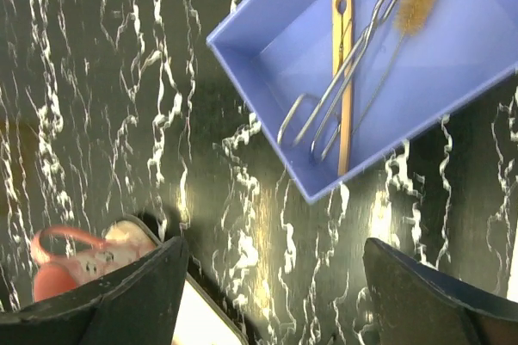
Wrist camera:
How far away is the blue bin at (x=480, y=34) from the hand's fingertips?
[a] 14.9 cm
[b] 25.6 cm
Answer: b
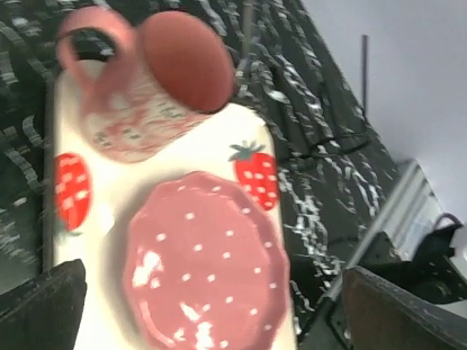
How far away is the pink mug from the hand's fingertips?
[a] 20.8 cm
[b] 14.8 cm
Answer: a
